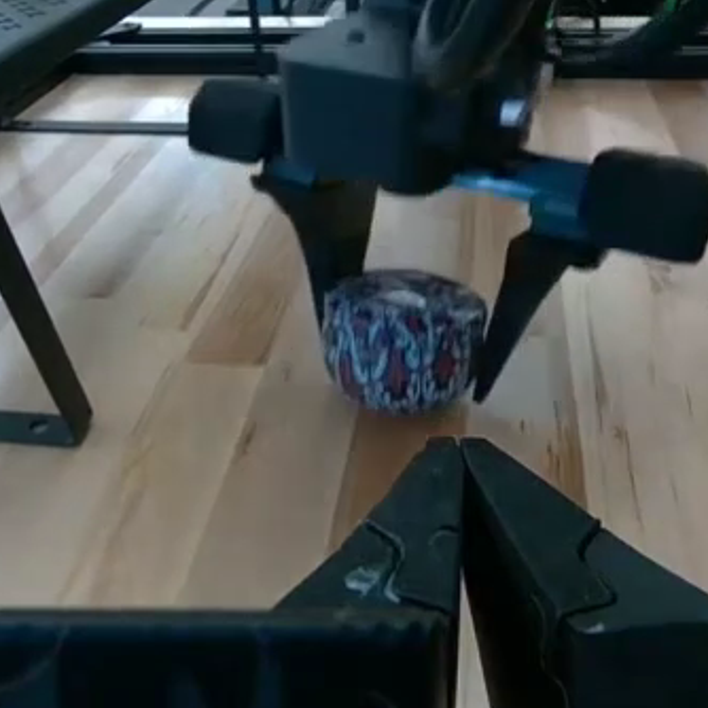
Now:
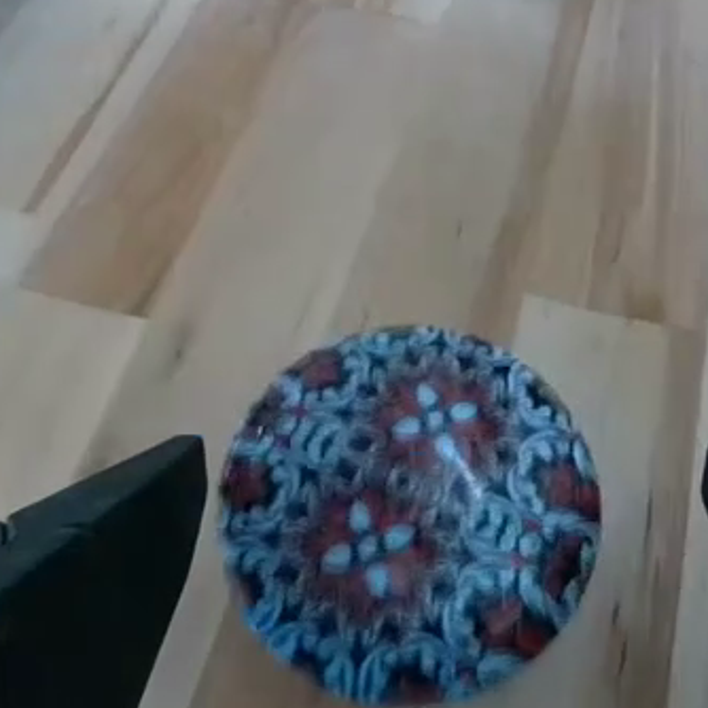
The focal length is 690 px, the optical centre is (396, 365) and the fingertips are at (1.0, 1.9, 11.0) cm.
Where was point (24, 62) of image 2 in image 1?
[160, 268]
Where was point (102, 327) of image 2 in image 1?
[239, 373]
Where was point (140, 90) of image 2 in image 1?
[233, 274]
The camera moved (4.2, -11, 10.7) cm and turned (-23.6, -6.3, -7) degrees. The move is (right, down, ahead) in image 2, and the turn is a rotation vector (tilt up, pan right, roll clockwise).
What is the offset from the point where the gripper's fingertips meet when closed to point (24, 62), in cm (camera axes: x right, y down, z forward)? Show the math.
Same point in image 1: (160, 268)
Lens distortion: small
Without the rotation = (160, 268) rotated by (23.6, 6.3, 7) degrees = (245, -79)
Shift in x = 245 - 24 = 221 px
Pixels from centre = 245 - 396 = -151 px
Depth = (focal length * move right - pixels from centre * move ahead) / shift = (690 * 4.2 - (-151) * 10.7) / 221 = (2898 - (-1615.7)) / 221 = 4513.7 / 221 = 20.4 cm
Right of the camera ~ -11.1 cm
Down from the camera ~ -9.1 cm
Offset = (right, down, depth) - fingertips = (-11.1, -9.1, 20.4) - (1.0, 1.9, 11.0) = (-12.1, -11.0, 9.4) cm
Between the fingers? no
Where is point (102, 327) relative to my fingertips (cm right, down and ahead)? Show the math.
Same point in image 1: (239, 373)
Lens distortion: small
Without the rotation = (239, 373) rotated by (23.6, 6.3, 7) degrees = (326, 60)
Shift in y = 60 - 327 = -267 px
Pixels from centre = 60 - 365 = -305 px
Depth = (focal length * move down - pixels from centre * move ahead) / shift = (690 * (-11) - (-305) * 10.7) / (-267) = (-7590 - (-3263.5)) / (-267) = -4326.5 / (-267) = 16.2 cm
Right of the camera = (x - centre x) * depth / focal length = (102 - 396) * 16.2 / 690 = -6.9 cm
Down from the camera = (y - centre y) * depth / focal length = (327 - 365) * 16.2 / 690 = -0.9 cm
Offset = (right, down, depth) - fingertips = (-6.9, -0.9, 16.2) - (1.0, 1.9, 11.0) = (-7.9, -2.8, 5.2) cm
Between the fingers? no
